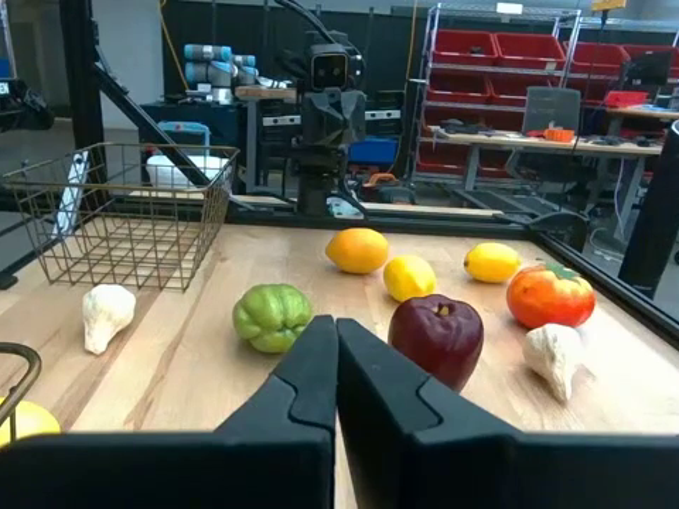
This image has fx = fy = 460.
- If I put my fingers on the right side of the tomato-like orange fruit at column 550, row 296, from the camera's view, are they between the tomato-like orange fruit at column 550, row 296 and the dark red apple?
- No.
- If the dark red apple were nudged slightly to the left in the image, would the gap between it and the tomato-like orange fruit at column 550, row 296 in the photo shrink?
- No.
